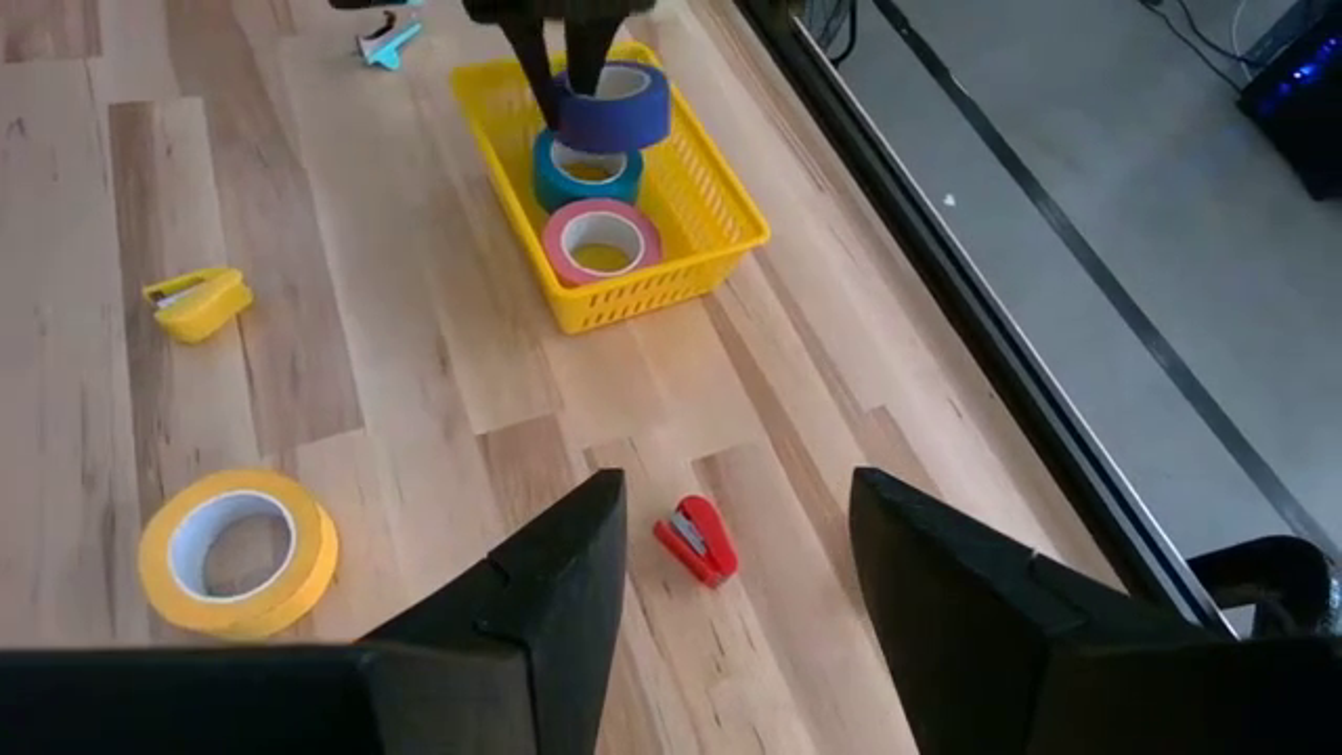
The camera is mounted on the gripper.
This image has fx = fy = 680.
(1) Do you think the small red stapler near (693,533) is narrow enough for the gripper fingers if they open to 0.013 m? Answer yes or no.
Solution: No
(2) Up or down in the image: which way must the yellow stapler near (198,300) move to reach the blue tape roll near (613,122)?
Solution: Up
(3) The pink tape roll near (594,221) stays where it is. Does the yellow stapler near (198,300) need to be moved left or right to reach it?
Solution: Right
(4) Answer up or down. In the frame, which way is the yellow stapler near (198,300) from the small red stapler near (693,533)?
Solution: Up
(5) Locate the yellow stapler near (198,300) first; is the small red stapler near (693,533) on its left or right side in the image?
Solution: Right
(6) State whether the yellow stapler near (198,300) lies to the right or left of the blue tape roll near (613,122) as seen in the image.
Solution: Left
